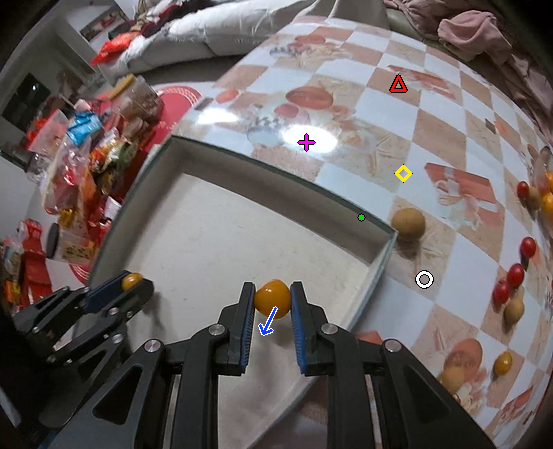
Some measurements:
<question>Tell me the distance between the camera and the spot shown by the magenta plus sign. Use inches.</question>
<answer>7.1</answer>
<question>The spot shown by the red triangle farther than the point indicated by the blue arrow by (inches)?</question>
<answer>1.3</answer>
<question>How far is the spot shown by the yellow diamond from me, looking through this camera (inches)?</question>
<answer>6.0</answer>
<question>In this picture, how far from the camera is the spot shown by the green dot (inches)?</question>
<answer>4.8</answer>
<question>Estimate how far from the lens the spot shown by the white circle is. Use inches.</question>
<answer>5.1</answer>
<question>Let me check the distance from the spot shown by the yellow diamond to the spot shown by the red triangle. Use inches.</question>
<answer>5.6</answer>
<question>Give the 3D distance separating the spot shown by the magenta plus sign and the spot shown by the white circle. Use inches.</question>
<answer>6.1</answer>
